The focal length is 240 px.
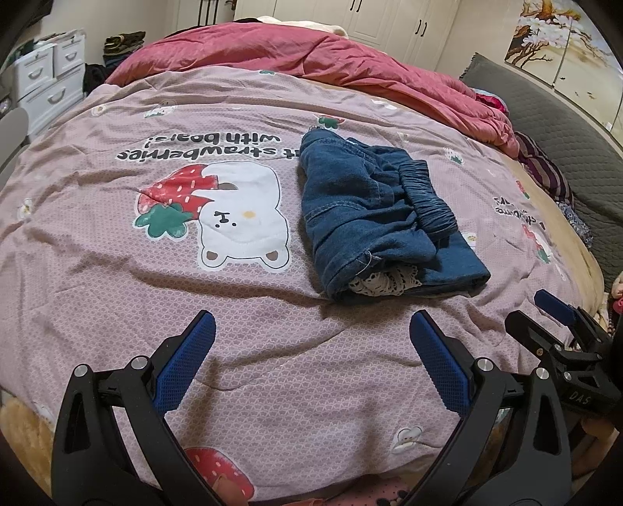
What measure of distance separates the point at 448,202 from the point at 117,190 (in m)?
0.433

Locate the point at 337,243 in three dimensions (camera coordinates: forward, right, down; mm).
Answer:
(155, 17, -3)

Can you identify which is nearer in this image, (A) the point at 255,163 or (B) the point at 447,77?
(A) the point at 255,163

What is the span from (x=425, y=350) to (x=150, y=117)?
44.4 cm

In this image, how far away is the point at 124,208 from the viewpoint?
0.587 feet

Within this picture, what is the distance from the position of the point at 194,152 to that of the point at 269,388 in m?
0.265

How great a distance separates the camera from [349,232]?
15.4 cm

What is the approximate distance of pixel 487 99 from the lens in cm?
105.0

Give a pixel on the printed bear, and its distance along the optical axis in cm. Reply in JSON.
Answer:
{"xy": [243, 217], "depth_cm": 20.0}

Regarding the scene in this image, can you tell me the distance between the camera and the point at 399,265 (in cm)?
17.6

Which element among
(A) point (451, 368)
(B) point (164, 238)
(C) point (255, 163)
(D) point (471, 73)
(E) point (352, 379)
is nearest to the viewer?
(A) point (451, 368)

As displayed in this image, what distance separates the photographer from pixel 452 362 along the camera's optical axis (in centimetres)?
6.9

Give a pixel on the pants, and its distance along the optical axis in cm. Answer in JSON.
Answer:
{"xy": [373, 210], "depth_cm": 17.0}

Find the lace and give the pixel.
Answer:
(384, 280)

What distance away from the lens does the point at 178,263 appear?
16.0 centimetres

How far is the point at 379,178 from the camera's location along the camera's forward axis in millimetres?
215

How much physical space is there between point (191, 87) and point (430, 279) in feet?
1.623

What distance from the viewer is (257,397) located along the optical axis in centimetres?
12.2

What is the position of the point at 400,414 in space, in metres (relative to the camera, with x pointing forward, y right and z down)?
(0.129, 0.063, 0.116)

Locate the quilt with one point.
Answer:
[194, 311]

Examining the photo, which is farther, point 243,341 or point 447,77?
point 447,77
